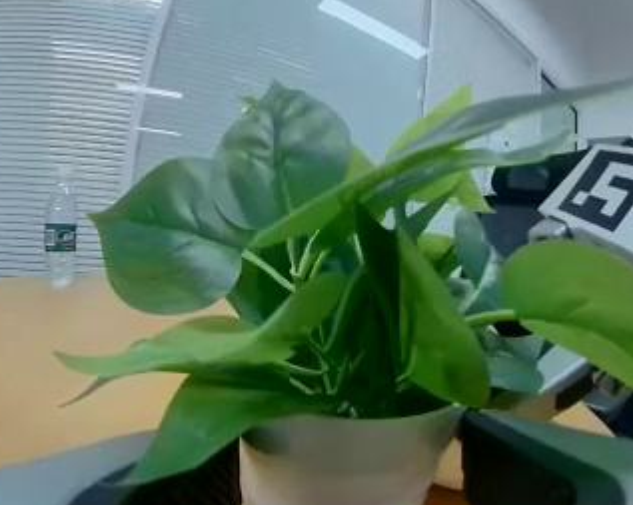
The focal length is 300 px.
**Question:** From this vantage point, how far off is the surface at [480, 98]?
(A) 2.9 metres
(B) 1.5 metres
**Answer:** (B)

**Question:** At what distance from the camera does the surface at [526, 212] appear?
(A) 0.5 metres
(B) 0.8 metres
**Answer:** (B)

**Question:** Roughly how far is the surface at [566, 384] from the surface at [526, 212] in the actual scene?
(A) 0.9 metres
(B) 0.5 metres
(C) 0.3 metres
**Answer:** (A)

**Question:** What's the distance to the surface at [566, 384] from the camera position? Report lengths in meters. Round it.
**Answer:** 0.1 metres

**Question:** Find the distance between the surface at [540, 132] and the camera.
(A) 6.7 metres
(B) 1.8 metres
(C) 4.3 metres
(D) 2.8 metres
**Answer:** (B)

